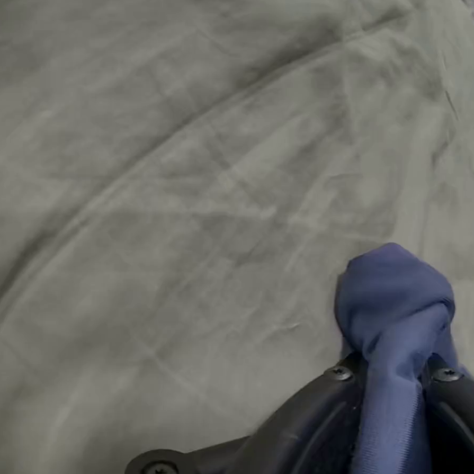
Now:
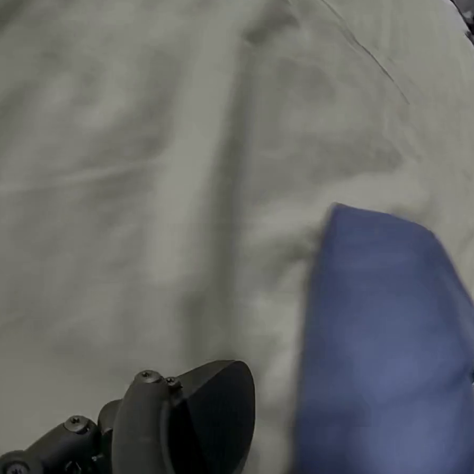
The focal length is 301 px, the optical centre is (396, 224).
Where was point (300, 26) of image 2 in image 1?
[449, 148]
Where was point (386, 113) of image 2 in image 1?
out of view
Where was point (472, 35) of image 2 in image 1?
out of view
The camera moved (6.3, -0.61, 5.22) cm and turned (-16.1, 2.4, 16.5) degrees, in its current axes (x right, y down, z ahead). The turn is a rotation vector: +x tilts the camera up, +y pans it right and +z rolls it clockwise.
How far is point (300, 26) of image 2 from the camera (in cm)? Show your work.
In image 1: (449, 148)
Lens distortion: too large to triangulate
Estimated depth ≈ 14.8 cm
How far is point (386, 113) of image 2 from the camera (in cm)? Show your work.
In image 1: out of view, so can't triangulate
Estimated depth ≈ 21.5 cm
